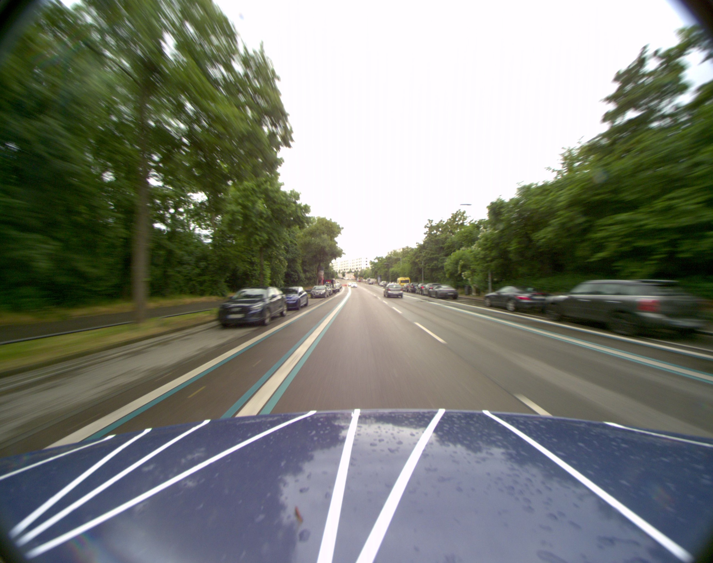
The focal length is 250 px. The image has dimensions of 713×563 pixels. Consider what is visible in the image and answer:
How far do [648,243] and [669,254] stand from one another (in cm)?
124

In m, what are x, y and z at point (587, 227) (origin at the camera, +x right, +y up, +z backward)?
(10.80, 2.68, -11.78)

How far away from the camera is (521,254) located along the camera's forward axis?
18178 millimetres

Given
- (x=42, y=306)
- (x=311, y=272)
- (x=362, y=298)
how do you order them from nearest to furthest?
1. (x=42, y=306)
2. (x=362, y=298)
3. (x=311, y=272)

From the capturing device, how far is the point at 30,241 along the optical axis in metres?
8.52

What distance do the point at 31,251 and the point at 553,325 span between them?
60.6ft

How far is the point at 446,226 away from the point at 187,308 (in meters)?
39.1

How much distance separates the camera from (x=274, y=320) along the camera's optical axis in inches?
464

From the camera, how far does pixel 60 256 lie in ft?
33.7

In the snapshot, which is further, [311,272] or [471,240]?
[311,272]

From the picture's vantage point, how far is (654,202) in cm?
1081

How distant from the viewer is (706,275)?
954 centimetres

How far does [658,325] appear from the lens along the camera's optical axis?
632 cm

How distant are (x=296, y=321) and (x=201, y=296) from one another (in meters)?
15.0

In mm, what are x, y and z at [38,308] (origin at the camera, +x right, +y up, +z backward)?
(-12328, -930, -9661)

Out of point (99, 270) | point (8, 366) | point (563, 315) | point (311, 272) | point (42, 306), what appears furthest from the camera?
point (311, 272)

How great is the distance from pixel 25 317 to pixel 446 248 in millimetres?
37157

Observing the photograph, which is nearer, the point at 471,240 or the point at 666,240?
the point at 666,240

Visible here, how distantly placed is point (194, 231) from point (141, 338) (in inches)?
874

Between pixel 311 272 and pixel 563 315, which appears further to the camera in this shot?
pixel 311 272

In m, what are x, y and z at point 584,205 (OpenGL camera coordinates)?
(10.48, 3.65, -11.59)

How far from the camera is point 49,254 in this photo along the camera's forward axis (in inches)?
357

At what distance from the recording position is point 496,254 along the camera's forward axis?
18.0 metres
